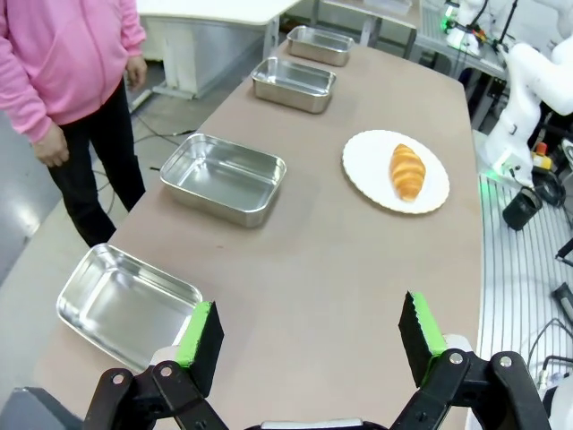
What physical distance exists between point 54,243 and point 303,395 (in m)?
1.65

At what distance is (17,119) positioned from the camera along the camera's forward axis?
55.4 centimetres

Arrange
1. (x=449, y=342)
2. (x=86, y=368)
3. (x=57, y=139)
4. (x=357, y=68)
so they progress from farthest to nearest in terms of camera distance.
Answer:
(x=357, y=68) → (x=57, y=139) → (x=86, y=368) → (x=449, y=342)

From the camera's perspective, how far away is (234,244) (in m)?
0.49

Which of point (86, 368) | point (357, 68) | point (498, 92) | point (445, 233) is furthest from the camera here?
point (498, 92)

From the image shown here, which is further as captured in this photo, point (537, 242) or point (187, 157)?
point (537, 242)

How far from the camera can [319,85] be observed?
757 mm

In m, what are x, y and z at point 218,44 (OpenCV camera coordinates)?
(-0.498, -1.277, 2.096)

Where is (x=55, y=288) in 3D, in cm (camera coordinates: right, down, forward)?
(-113.1, 33.4, 128.9)

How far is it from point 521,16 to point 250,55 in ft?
7.71

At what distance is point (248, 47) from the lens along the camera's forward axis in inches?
99.57

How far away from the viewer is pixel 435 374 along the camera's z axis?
0.08 metres

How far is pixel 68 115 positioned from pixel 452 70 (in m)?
1.88

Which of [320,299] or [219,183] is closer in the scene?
[320,299]

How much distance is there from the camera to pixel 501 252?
709 millimetres

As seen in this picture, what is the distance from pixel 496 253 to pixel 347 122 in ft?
1.64

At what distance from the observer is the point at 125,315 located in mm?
398

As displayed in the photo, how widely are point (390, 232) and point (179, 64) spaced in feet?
6.72

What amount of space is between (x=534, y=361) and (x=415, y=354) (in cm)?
71.7

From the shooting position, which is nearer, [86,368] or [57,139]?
[86,368]

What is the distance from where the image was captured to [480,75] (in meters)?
1.59

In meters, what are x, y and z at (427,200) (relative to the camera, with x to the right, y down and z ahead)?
(0.265, -0.037, 0.570)

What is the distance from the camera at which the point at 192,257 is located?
0.46 meters
